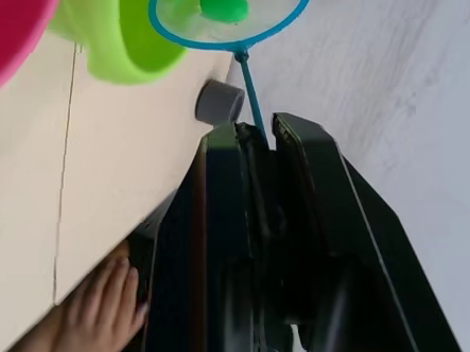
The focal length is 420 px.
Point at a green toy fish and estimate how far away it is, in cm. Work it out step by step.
Pixel: (223, 1)
Edges: (198, 1), (246, 1)
Size in the image = 246 - 198 = 48 px
Physical size ~ 2.2 cm
Distance from the camera = focal length * physical size / size in the image = 420 * 2.2 / 48 = 19.3 cm
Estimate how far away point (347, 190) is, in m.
0.066
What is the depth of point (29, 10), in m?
0.140
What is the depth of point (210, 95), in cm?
59.1
